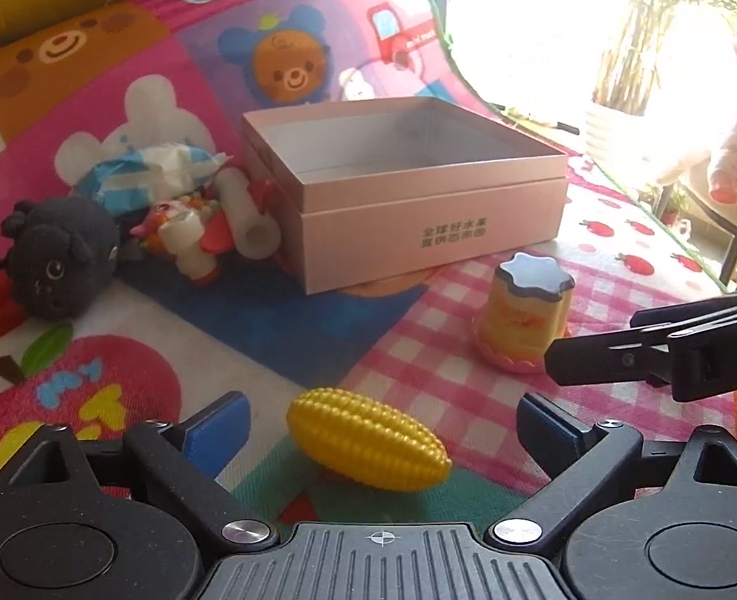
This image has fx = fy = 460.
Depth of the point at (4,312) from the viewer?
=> 24.6 cm
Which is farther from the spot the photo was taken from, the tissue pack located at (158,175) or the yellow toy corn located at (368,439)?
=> the tissue pack
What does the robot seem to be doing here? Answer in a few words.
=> Reaching to pick up toy corn
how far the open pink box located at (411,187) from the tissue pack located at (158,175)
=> 17.8 cm
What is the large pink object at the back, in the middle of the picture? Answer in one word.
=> Box
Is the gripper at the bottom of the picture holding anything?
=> No, its jaws are open and it isn't gripping anything.
